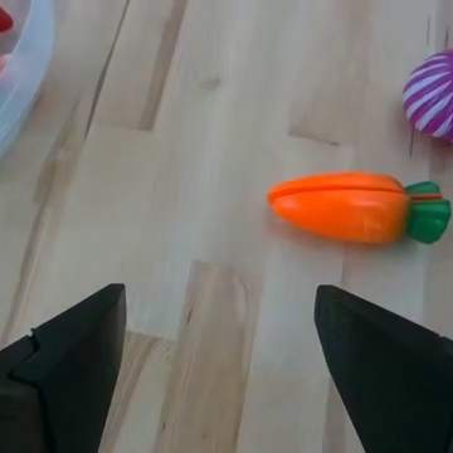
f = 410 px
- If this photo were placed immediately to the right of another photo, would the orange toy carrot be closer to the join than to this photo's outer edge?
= no
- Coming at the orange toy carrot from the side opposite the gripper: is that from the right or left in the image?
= right
